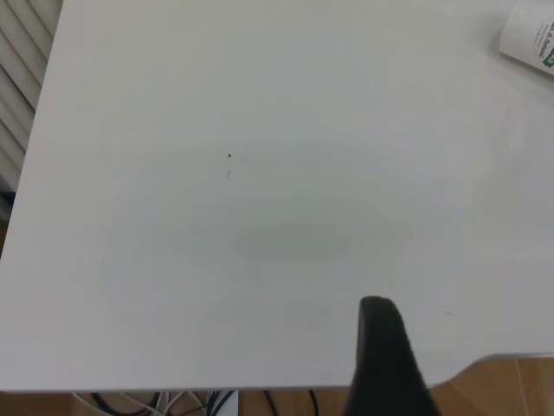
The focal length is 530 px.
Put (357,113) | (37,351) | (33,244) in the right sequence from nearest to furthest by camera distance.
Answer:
(37,351) → (33,244) → (357,113)

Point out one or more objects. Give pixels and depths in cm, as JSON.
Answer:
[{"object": "cup", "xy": [530, 39], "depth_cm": 53.7}]

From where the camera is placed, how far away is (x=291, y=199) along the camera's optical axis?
0.538 m

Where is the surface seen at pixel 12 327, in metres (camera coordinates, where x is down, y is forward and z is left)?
(0.104, 0.495, 0.250)

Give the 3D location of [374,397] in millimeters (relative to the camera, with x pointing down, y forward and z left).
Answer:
(29, 85, -15)

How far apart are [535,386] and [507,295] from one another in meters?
1.023

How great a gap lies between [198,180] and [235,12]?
0.235 meters

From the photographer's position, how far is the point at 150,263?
0.515 m

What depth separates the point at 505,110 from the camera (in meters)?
0.571

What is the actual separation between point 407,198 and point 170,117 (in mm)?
271

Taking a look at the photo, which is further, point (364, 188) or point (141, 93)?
point (141, 93)

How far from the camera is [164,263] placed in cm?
51.5

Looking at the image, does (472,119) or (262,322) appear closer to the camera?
(262,322)

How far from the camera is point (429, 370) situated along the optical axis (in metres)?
0.461

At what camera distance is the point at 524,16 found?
0.538m

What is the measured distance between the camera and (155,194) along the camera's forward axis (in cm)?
54.7

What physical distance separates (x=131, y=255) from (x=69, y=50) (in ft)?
0.925

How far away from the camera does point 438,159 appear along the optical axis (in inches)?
21.66
